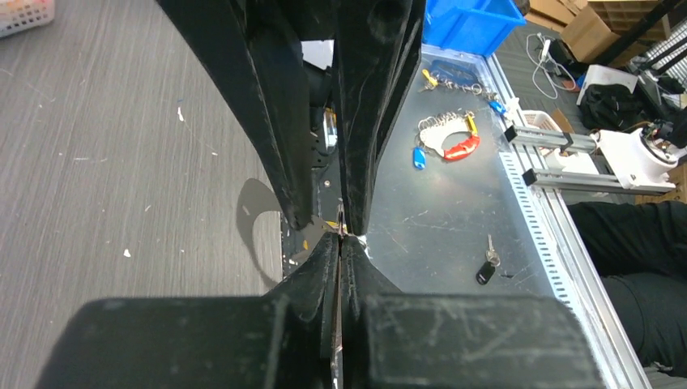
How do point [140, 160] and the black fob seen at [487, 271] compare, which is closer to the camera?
point [140, 160]
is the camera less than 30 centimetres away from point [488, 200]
no
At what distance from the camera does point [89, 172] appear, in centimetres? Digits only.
46.2
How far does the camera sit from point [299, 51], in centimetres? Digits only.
13.7
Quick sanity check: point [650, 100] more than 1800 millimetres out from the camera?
yes
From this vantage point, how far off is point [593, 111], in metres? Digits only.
2.504
